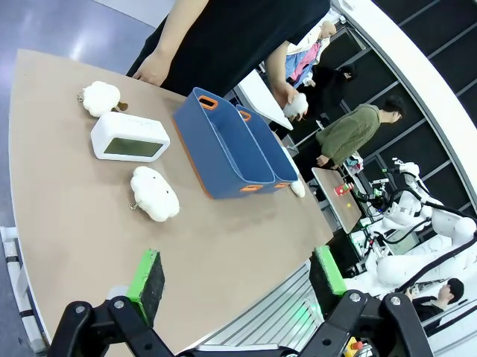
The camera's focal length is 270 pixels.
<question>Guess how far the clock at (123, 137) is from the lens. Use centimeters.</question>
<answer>Approx. 39.5 centimeters.</answer>
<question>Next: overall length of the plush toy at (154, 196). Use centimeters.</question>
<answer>Approx. 9.5 centimeters.</answer>
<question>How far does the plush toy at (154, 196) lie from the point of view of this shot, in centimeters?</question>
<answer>Approx. 41.0 centimeters.</answer>
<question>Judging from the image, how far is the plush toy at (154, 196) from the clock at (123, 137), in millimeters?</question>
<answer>Approx. 107 millimeters.</answer>
